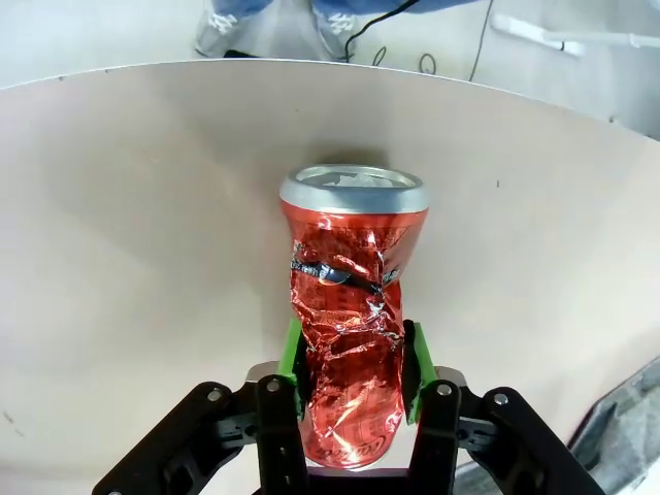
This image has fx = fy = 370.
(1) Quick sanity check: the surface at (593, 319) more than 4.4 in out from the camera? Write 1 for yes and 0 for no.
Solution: 1
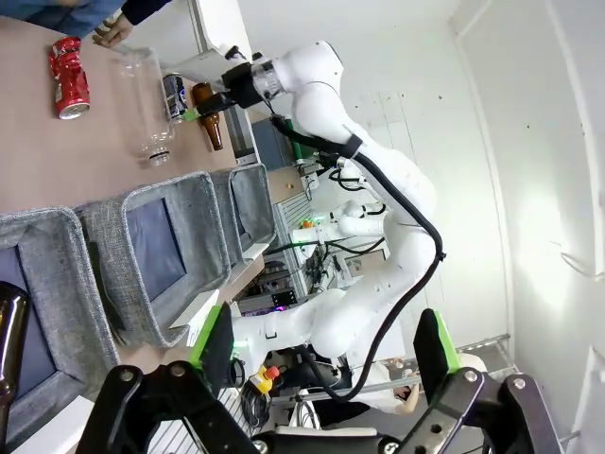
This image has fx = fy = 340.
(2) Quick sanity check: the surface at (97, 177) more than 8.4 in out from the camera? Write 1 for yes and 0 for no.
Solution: 1
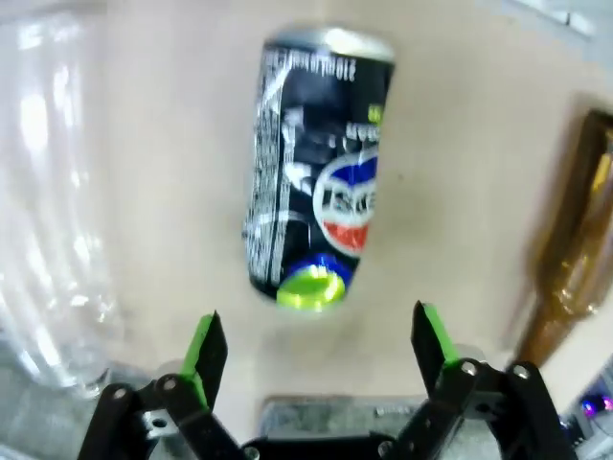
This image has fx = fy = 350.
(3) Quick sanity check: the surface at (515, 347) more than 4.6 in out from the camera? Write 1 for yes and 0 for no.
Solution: 1
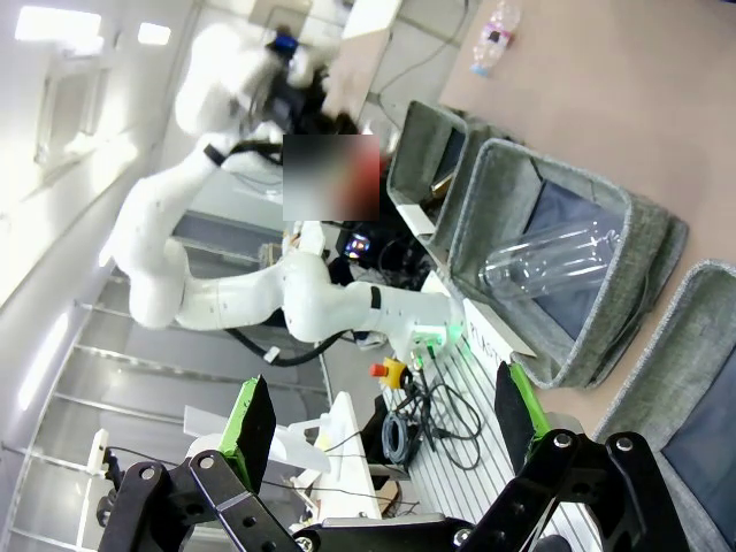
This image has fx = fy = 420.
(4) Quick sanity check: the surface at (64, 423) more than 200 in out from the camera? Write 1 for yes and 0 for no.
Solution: 0
